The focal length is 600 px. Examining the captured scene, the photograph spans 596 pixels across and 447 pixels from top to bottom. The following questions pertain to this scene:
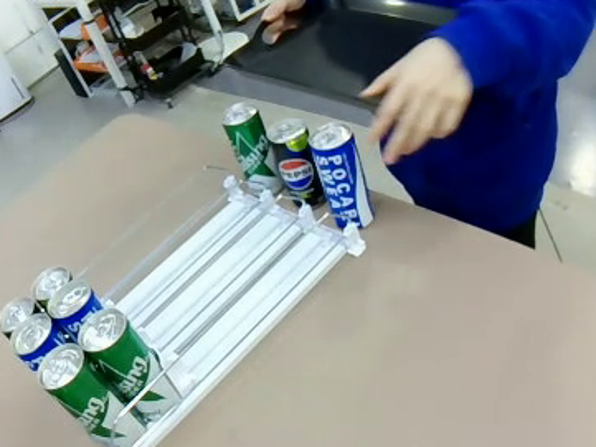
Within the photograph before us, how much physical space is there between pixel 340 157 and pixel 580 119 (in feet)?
6.231

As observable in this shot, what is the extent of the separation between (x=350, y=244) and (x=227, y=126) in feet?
0.741

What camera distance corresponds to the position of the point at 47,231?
0.966 meters

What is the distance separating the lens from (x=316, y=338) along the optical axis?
63.9 cm

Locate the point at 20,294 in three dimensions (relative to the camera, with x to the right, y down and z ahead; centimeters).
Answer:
(-42.8, 10.4, 85.6)

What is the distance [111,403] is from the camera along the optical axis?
1.772 ft

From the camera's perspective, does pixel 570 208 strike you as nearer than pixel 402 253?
No

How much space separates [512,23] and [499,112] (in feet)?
0.827

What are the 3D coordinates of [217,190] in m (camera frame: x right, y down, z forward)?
(-0.120, -0.050, 0.895)

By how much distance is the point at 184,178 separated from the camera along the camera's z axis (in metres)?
0.946

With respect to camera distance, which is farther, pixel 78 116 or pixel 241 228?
pixel 78 116

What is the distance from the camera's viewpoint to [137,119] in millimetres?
1166

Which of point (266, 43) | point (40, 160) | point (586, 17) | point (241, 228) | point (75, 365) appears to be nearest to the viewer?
point (75, 365)

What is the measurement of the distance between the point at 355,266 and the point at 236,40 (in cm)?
300.5

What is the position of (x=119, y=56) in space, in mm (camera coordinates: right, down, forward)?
(-994, -964, 3229)

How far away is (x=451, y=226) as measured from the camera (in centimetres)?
70.2

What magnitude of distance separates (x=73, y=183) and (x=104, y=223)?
0.184 meters

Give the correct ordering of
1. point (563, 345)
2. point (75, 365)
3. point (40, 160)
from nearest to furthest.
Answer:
point (75, 365) → point (563, 345) → point (40, 160)

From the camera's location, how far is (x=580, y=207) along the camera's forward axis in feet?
6.120

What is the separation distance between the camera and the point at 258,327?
0.668 metres

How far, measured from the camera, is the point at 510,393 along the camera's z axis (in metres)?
0.525

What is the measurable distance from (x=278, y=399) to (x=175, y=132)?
0.625 metres
